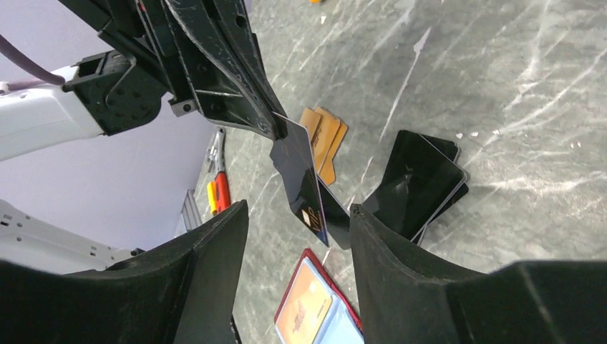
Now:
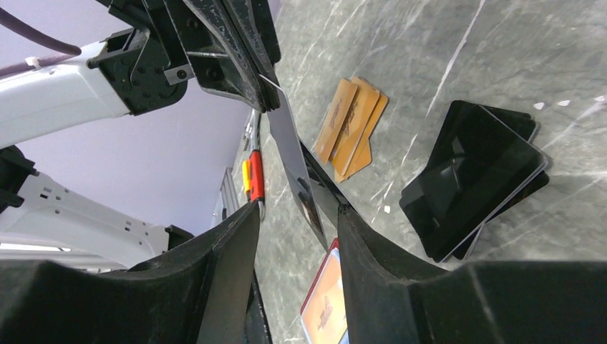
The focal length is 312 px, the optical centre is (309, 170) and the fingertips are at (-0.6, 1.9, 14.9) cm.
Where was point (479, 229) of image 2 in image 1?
[423, 230]
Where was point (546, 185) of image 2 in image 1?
[467, 194]
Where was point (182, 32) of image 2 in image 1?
[192, 74]
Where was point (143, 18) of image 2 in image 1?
[129, 46]
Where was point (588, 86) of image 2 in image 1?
[488, 123]
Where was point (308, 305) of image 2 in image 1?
[283, 312]
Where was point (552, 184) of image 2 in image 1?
[470, 192]
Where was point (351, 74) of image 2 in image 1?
[313, 104]
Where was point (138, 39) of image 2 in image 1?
[112, 63]
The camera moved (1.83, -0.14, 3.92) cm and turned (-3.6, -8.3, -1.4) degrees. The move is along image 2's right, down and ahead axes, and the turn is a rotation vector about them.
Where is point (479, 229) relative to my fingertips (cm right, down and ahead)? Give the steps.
Match in image 1: (423, 230)
Lens distortion: small, but the parallax is too slight for a reliable depth
Depth by eye ~ 17.3 cm
Right of the camera ~ 9.6 cm
Down from the camera ~ 3.3 cm
From the fingertips = (right, down, depth) - fingertips = (9.6, 3.3, 17.3) - (-0.6, 1.9, 14.9) = (10.2, 1.4, 2.4) cm
If I closed now, would that point be between the fingertips? no
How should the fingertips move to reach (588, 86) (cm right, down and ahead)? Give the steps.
Match in image 1: (488, 123)
Lens distortion: small
With the camera's turn undone = (488, 123) rotated by (3.6, 8.3, 1.4) degrees = (558, 102)
Disparity in x = 558 - 588 = -30 px
Pixels from centre = 558 - 309 = 249 px
Depth = (focal length * move right - pixels from centre * move ahead) / disparity = (312 * 1.83 - 249 * 3.92) / (-30) = (570.96 - 976.08) / (-30) = -405.12 / (-30) = 13.5 cm
Right of the camera ~ 12.3 cm
Down from the camera ~ -3.7 cm
From the fingertips = (right, down, depth) - fingertips = (12.3, -3.7, 13.5) - (-0.6, 1.9, 14.9) = (12.9, -5.6, -1.4) cm
If I closed now, would that point be between the fingertips? no
